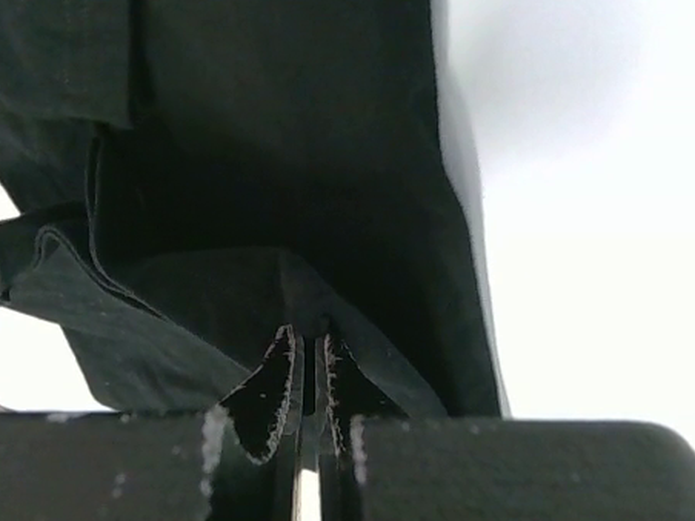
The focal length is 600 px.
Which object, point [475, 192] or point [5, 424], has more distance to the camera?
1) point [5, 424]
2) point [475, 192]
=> 2
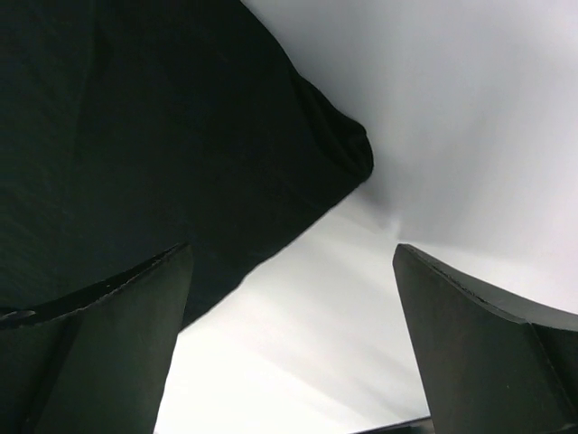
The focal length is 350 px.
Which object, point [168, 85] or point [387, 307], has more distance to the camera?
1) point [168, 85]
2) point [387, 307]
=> 2
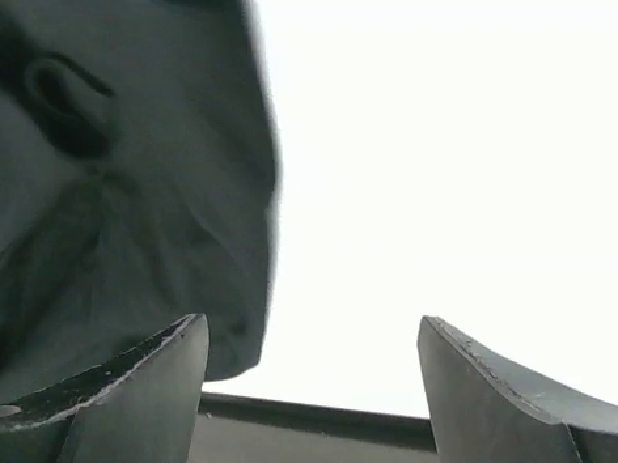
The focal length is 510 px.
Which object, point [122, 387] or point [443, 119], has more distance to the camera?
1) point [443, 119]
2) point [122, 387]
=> 1
